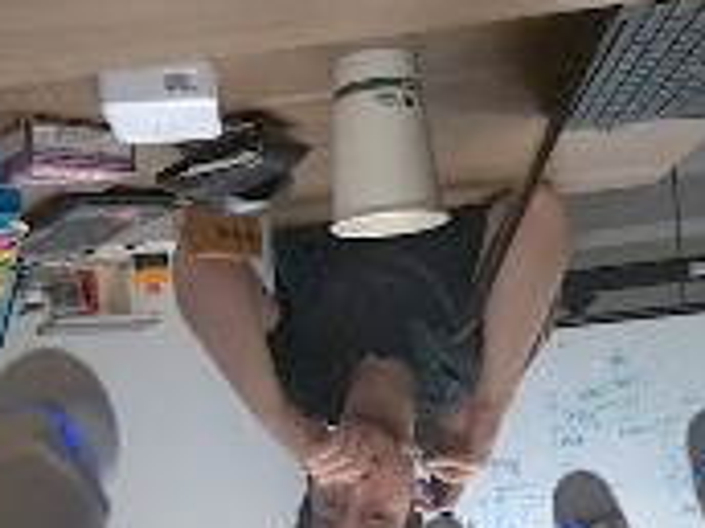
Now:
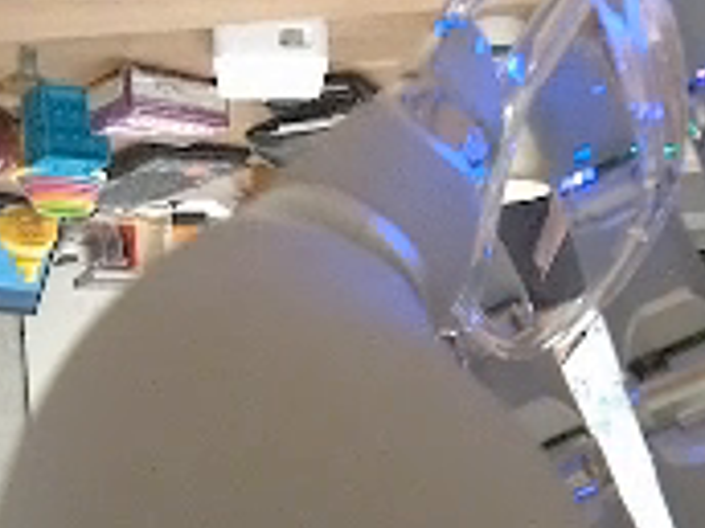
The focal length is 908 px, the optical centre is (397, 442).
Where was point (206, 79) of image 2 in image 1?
[103, 126]
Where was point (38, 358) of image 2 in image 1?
hidden
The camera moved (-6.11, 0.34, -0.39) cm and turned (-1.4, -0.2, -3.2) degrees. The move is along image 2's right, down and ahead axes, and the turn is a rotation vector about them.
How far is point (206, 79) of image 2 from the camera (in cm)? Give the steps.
In image 1: (103, 126)
Lens distortion: small, but non-square pixels can throw off triangulation
Depth ≈ 73.6 cm
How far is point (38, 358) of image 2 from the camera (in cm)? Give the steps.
In image 1: hidden, so can't triangulate
Depth ≈ 236.5 cm
